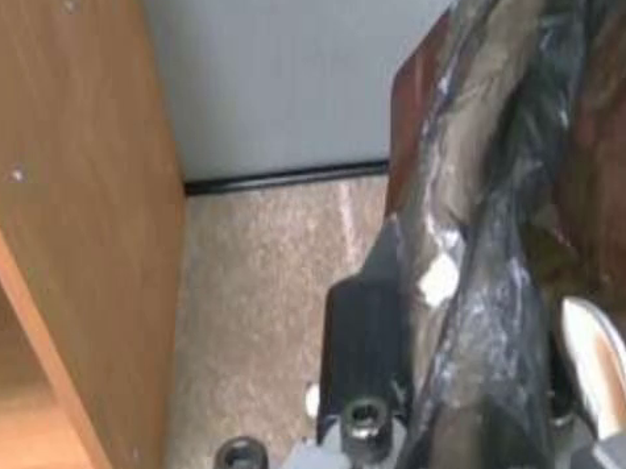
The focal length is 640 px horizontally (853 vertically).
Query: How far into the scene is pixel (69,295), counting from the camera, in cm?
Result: The camera is 42.2 cm from pixel (69,295).
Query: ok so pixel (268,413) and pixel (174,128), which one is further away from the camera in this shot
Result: Pixel (174,128) is more distant.
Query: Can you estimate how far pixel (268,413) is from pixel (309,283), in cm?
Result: I'd say 11.6 cm.
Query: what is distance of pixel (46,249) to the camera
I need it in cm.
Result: Looks like 39.4 cm.
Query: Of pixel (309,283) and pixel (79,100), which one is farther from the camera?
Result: Pixel (309,283), it's more distant.
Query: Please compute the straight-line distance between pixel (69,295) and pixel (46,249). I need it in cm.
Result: Straight line: 3.5 cm.
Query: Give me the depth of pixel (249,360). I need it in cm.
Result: About 61.9 cm from the camera.
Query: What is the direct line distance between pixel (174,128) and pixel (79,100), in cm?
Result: About 25.5 cm.
